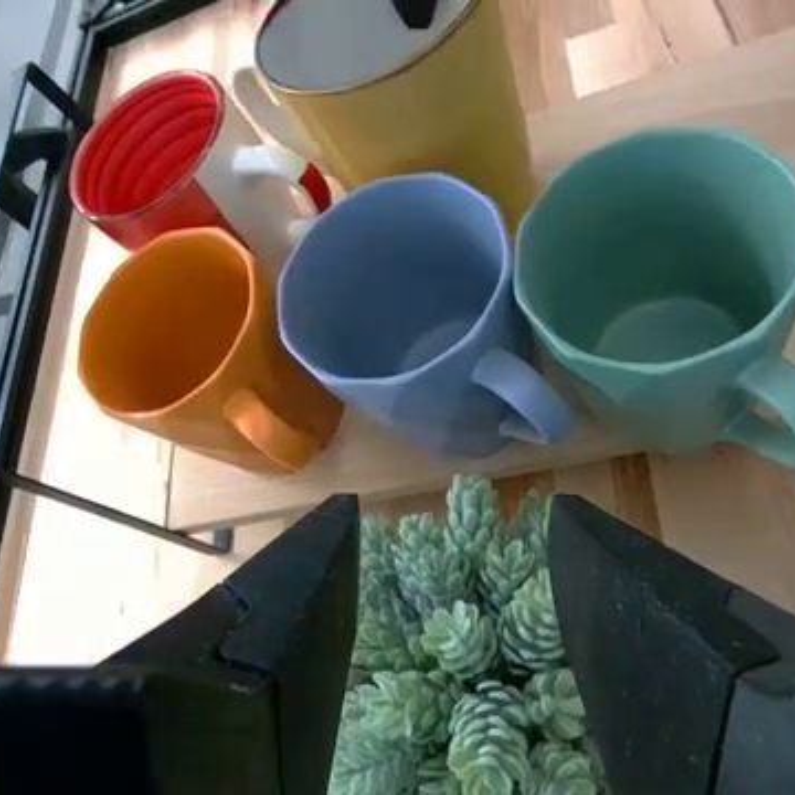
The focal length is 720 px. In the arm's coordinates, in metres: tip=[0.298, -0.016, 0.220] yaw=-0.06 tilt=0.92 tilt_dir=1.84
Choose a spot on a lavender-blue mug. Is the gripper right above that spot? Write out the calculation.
Lavender-blue mug: at (398, 312)
Going straight down, the gripper lands at: (641, 696)
Offset right in the picture ≈ -0.068 m
Offset up in the picture ≈ 0.149 m
Picture right, in the arm's axes = (cos(yaw), sin(yaw)) = (cos(-0.06), sin(-0.06)) = (0.998, -0.060)
Picture up, in the arm's axes = (-sin(yaw), cos(yaw)) = (0.060, 0.998)
Move = offset right × picture right + offset up × picture up = -0.068 × (0.998, -0.060) + 0.149 × (0.060, 0.998) = (-0.059, 0.153) m
Target = tip + move = (0.298, -0.016) + (-0.059, 0.153) = (0.239, 0.137) m
Distance to move = √((-0.059)² + 0.153²) = 0.164 m
Lined up (within 0.02 m)? 0.164 ≥ 0.02, so no
